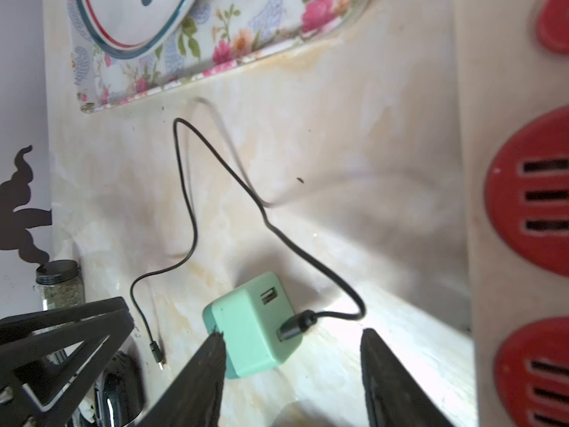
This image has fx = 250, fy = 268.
How far does pixel (49, 328) lie from the point of view of this shot?
=> 9.6 inches
Given pixel (513, 366) and pixel (31, 332), return the one closer to the camera.
=> Pixel (513, 366)
which is nearer, pixel (474, 174) or pixel (71, 139)
=> Pixel (474, 174)
Judge whether pixel (390, 238) lies more than 5.5 inches away from the camera. Write 1 for yes and 0 for no.
=> 0
